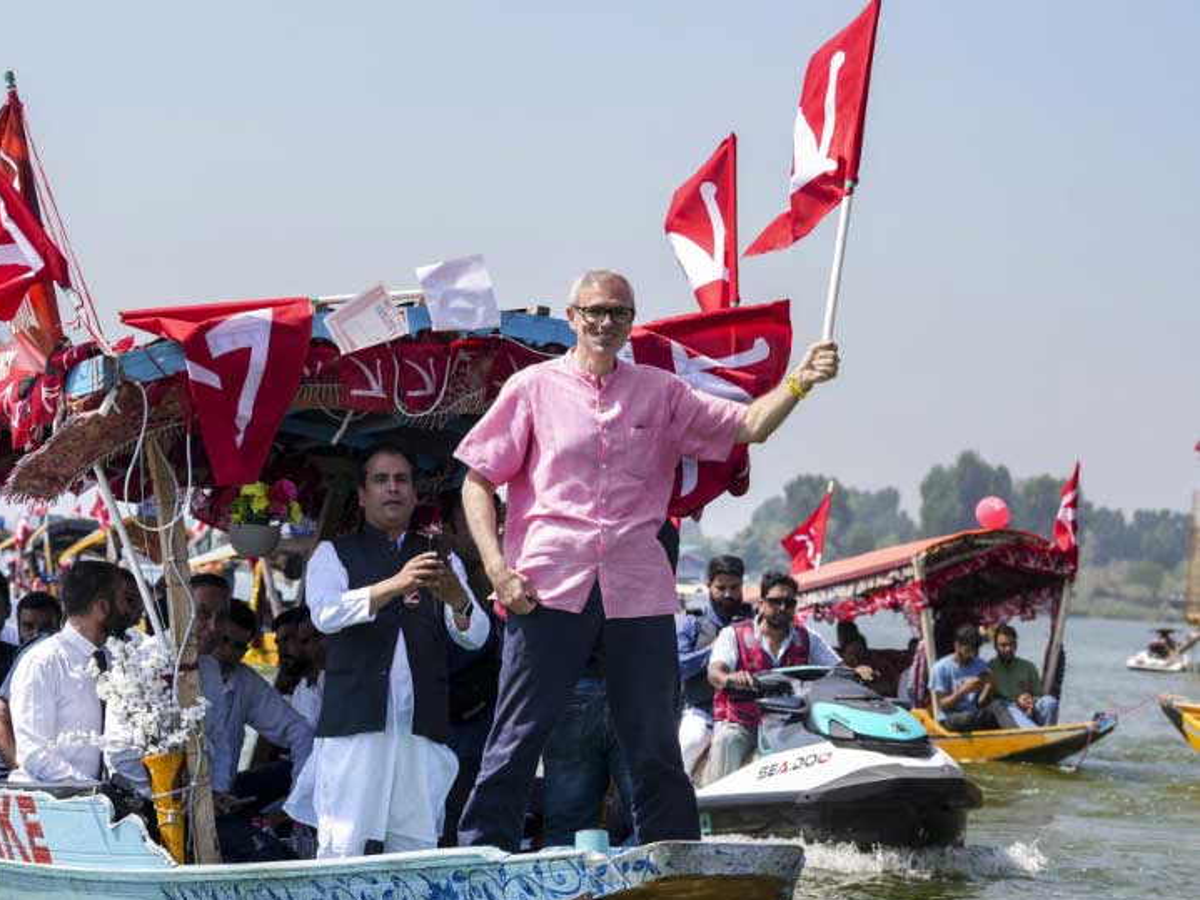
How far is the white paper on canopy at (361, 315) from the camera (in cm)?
693.8
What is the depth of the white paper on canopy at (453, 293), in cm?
695.3
